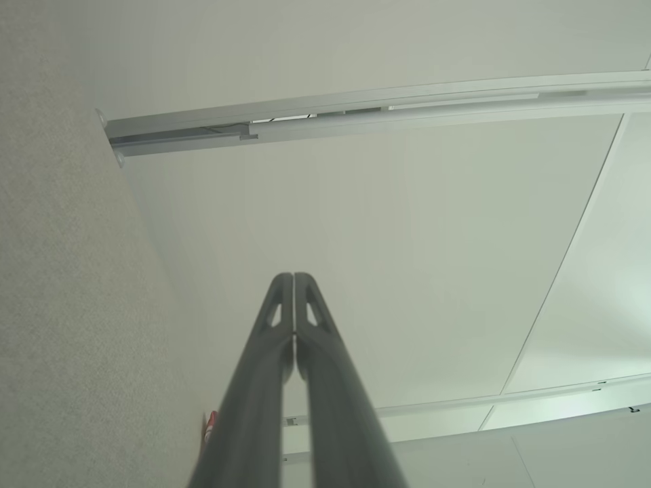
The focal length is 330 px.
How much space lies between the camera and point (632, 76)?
65.5cm

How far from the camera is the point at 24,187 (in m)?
0.191

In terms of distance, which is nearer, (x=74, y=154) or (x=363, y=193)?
(x=74, y=154)

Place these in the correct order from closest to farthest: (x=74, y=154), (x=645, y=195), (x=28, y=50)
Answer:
(x=28, y=50) < (x=74, y=154) < (x=645, y=195)

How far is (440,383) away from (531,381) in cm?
36.3

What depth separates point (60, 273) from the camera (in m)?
0.213

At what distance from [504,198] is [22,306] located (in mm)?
853

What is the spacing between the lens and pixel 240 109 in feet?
1.956

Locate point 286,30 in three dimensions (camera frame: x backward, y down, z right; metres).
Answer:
(-0.539, -0.345, -0.062)

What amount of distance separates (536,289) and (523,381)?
0.466 m

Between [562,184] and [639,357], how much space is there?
38.54 inches

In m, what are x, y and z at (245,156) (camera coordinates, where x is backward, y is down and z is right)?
(-0.648, -0.172, -0.157)

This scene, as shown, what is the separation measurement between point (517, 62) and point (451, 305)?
1.964 feet

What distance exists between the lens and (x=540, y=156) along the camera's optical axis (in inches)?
29.01

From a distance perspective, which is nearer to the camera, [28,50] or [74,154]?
[28,50]

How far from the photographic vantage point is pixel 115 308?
282 mm

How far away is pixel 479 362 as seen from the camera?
1135 mm

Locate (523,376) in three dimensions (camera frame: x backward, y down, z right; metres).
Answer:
(-1.208, 0.478, 0.711)

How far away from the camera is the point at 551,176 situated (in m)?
0.771

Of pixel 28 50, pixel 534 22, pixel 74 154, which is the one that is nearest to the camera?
pixel 28 50

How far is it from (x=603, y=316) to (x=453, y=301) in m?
0.541

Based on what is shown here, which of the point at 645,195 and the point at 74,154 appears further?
the point at 645,195

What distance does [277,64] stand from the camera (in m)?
0.564
